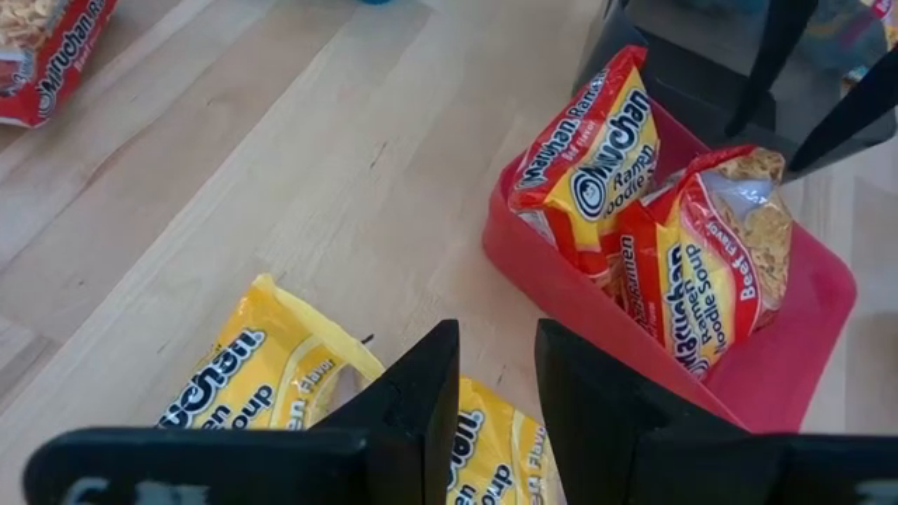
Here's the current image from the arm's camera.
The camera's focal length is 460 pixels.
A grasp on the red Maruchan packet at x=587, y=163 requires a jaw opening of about 6 cm.
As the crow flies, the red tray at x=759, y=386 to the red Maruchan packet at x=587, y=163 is 16 cm.
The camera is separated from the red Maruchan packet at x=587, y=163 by 22 cm.
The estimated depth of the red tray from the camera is 24 cm.
